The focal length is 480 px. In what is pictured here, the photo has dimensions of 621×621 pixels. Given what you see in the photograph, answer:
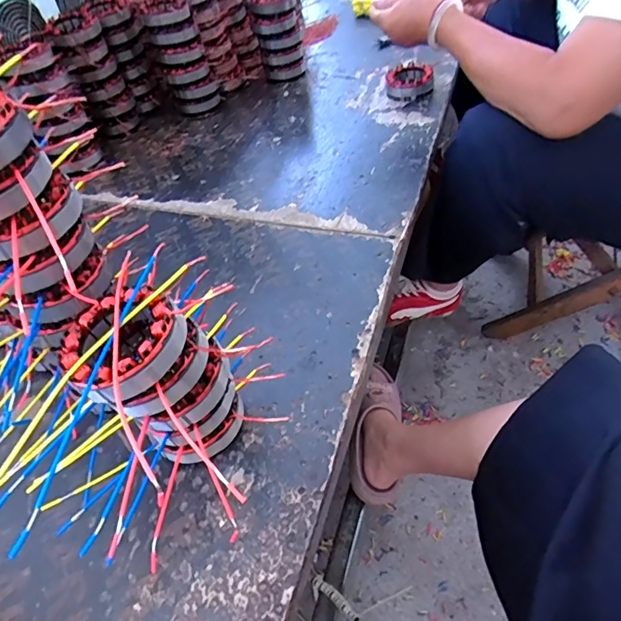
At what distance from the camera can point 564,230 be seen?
805mm

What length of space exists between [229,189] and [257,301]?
24.2 cm

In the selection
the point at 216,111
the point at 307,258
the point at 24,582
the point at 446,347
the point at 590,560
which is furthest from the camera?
the point at 446,347

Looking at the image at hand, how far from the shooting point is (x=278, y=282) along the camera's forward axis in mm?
576

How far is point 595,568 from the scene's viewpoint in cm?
42.1

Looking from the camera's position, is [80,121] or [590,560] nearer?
[590,560]

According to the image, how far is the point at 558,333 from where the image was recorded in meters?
1.103

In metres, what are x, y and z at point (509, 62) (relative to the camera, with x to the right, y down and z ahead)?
(0.262, -0.326, 0.627)

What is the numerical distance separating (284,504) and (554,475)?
27.5 cm

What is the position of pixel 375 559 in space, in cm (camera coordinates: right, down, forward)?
(11.6, 44.8, 85.6)

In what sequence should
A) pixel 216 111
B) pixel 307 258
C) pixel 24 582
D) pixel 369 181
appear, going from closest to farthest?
pixel 24 582 < pixel 307 258 < pixel 369 181 < pixel 216 111

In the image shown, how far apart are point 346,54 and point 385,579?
103.2cm

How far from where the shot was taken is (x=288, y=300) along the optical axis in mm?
554

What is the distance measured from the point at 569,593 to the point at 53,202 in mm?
539

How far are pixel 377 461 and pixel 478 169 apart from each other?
1.514ft

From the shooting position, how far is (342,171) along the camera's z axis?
2.361 ft

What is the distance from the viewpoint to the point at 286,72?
3.119 ft

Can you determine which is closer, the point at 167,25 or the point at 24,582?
the point at 24,582

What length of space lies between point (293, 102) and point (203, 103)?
0.168 m

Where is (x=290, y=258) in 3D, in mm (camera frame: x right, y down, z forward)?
(-25, -66, 600)

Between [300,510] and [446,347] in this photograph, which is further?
[446,347]

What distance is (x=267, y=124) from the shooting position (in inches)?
34.00

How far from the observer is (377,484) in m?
0.757
